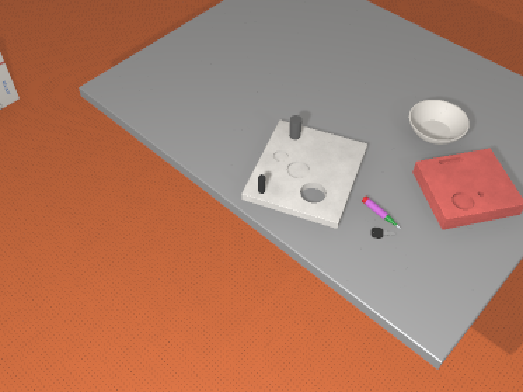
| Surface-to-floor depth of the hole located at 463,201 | 0.9 centimeters |
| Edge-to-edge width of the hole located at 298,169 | 4.6 centimeters |
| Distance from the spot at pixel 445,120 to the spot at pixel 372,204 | 29.9 centimeters |
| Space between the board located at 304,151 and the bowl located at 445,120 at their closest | 10.0 centimeters |
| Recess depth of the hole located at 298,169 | 0.6 centimeters |
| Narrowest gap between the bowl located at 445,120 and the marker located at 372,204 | 18.7 centimeters |
